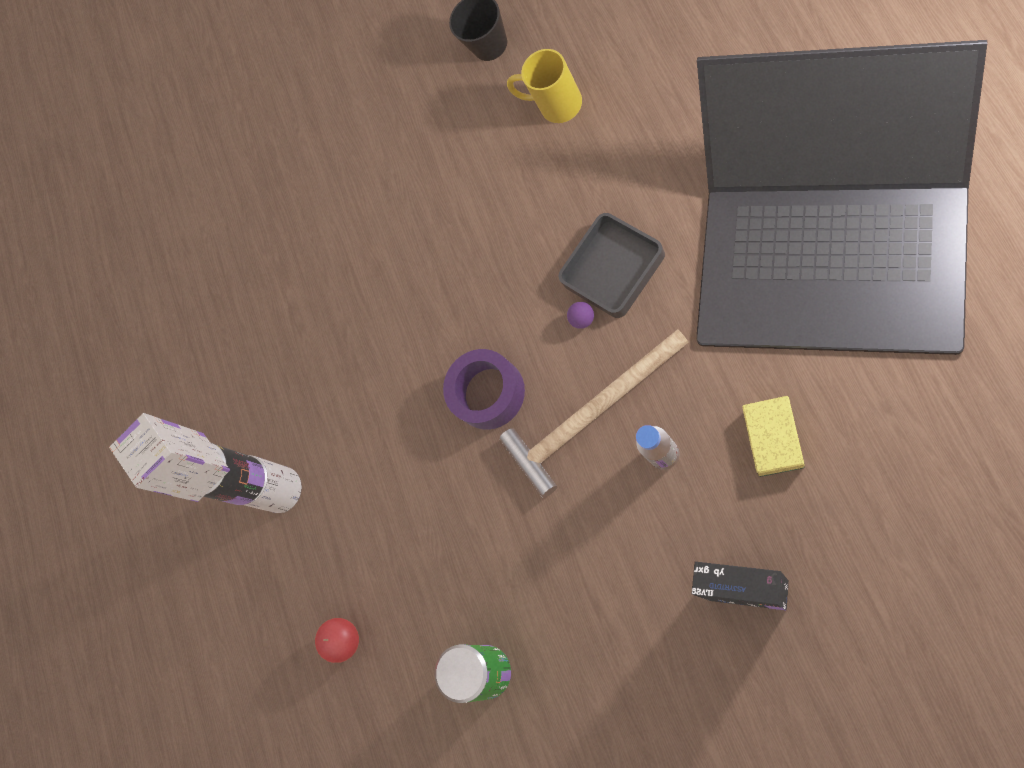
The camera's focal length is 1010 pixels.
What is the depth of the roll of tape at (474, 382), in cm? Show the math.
Actual span: about 12.2 cm
Edge pixels: (449, 368), (519, 409)
Apparent span = sqrt((519 - 449)^2 + (409 - 368)^2) = 81 px
Distance = focal length * actual span / apparent span = 1010 * 12.2 / 81 = 152.1 cm
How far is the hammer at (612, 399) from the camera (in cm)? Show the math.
Actual span: about 26.9 cm
Edge pixels: (521, 467), (671, 356)
Apparent span = sqrt((671 - 521)^2 + (467 - 356)^2) = 187 px
Distance = focal length * actual span / apparent span = 1010 * 26.9 / 187 = 145.3 cm
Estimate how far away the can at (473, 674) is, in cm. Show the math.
Actual span: about 7.1 cm
Edge pixels: (473, 645), (473, 701)
Apparent span = 701 - 645 = 56 px
Distance = focal length * actual span / apparent span = 1010 * 7.1 / 56 = 128.1 cm
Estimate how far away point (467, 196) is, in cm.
163.3
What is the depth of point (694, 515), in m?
1.397
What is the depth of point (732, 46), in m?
1.554
